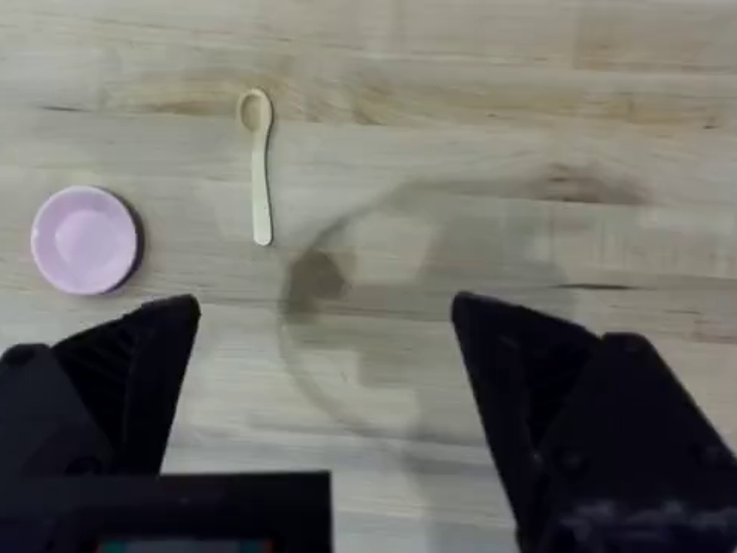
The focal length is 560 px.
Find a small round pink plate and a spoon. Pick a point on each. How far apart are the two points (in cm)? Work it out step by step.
Small round pink plate: at (86, 235), depth ~ 41.2 cm
Spoon: at (260, 128), depth ~ 40.1 cm
Gap in the image plane ~ 14.9 cm
Depth gap = 41.2 - 40.1 = 1.1 cm
Straight-line distance = sqrt(gap in the image plane**2 + depth gap**2) = sqrt(14.9**2 + 1.1**2) = 14.9 cm
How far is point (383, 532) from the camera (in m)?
0.41
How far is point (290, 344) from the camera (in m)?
0.41
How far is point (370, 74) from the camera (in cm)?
39.7
